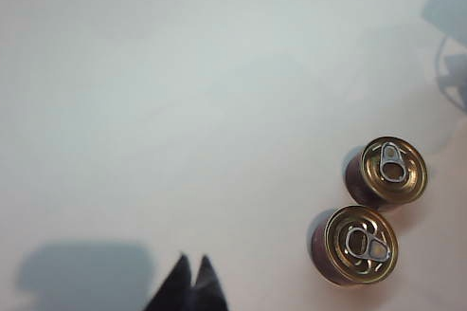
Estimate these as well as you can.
Prompt: will need to grip the can @ (354,244), how wide is it
Measure in centimetres. Leave out the unit.
Response: 6.1

Prompt: What's the depth of the can @ (354,244) in this frame? Measure in centimetres. Leave out the unit.
Response: 30.6

